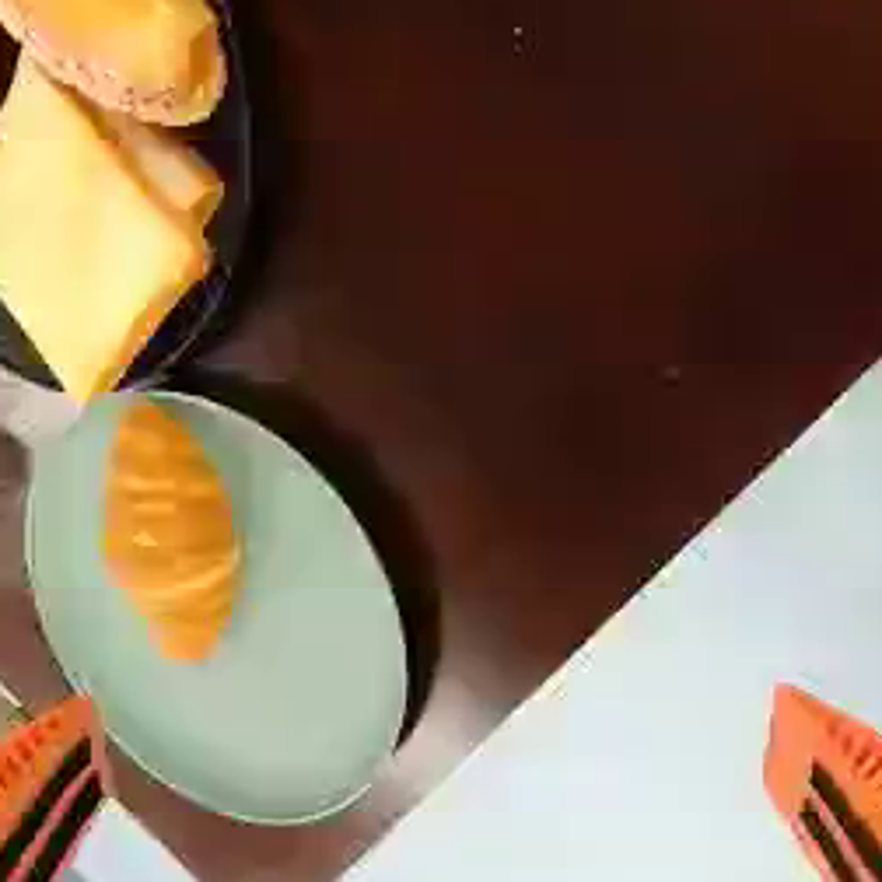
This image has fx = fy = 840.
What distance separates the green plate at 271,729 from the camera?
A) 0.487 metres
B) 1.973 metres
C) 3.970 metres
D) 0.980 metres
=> A)
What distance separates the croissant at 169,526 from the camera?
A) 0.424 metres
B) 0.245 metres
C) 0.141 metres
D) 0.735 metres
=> A)
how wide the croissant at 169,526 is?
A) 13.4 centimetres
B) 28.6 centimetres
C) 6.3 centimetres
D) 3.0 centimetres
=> C)
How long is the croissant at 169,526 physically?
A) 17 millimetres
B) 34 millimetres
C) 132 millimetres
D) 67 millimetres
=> C)
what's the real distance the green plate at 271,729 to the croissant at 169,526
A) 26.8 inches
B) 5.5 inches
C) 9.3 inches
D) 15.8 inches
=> B)
